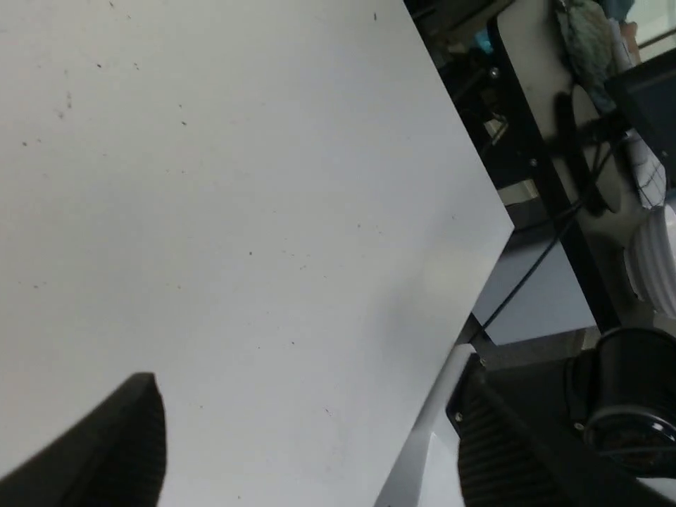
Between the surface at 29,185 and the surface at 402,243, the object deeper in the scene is the surface at 402,243.
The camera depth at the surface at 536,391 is 0.43 meters.
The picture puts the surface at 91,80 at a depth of 0.32 meters.
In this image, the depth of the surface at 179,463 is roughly 0.31 meters.
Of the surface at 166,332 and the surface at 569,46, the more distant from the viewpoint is the surface at 569,46.
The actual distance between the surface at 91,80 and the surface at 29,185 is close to 0.07 meters.
